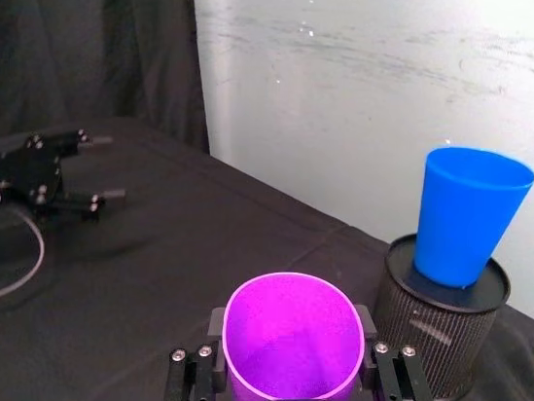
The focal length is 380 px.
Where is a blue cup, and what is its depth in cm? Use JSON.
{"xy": [475, 189], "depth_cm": 21.7}
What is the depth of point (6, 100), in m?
0.72
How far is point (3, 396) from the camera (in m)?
0.28
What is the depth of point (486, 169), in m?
0.26
